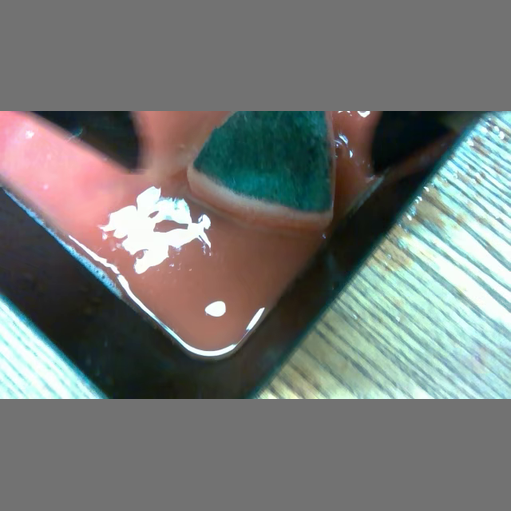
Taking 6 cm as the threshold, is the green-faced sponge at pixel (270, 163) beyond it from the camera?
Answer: yep
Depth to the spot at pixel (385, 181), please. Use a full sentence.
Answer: In this image, the depth of the spot at pixel (385, 181) is roughly 11 cm.
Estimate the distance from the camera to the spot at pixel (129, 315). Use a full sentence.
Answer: The distance from the camera to the spot at pixel (129, 315) is 11 cm.
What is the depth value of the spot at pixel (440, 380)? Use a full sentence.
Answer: The camera's distance to the spot at pixel (440, 380) comes out to 10 cm.
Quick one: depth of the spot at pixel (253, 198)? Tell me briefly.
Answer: The spot at pixel (253, 198) sits 10 cm from the camera.
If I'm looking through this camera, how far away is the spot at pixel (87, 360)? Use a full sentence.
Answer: The spot at pixel (87, 360) has a depth from the camera of 11 cm.
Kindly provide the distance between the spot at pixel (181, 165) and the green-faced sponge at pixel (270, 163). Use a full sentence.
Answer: The segment joining the spot at pixel (181, 165) and the green-faced sponge at pixel (270, 163) has a length of 4 cm.
